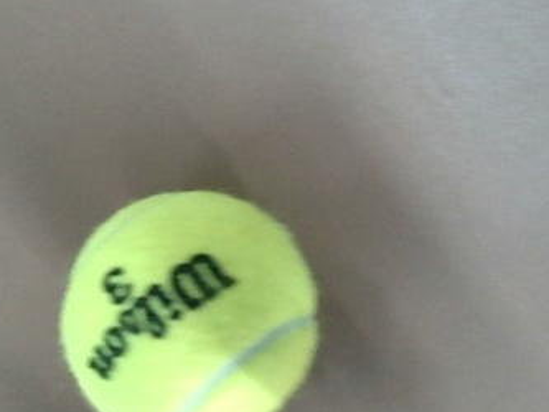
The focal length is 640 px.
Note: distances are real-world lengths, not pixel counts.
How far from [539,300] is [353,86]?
8.7cm

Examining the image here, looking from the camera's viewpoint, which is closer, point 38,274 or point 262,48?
point 262,48

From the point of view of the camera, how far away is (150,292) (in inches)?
5.57

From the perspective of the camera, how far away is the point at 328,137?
192mm

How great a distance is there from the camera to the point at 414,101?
188 millimetres

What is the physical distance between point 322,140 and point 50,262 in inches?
3.84

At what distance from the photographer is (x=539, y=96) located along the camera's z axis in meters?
0.185

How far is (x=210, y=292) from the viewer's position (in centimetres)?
14.2

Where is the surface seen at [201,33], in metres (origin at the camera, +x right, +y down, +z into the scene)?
(-0.021, -0.050, 0.189)

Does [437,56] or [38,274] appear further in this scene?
[38,274]

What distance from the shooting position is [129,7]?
0.619 ft

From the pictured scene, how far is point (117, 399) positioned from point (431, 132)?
0.376 ft

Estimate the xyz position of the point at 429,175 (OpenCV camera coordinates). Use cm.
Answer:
(4.6, -0.9, 19.2)

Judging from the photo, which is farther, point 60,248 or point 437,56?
point 60,248

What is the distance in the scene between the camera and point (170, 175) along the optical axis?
0.198 metres

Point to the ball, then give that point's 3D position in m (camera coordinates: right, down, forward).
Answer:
[190,318], at (-0.019, 0.025, 0.140)

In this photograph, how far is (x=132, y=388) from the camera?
0.143m
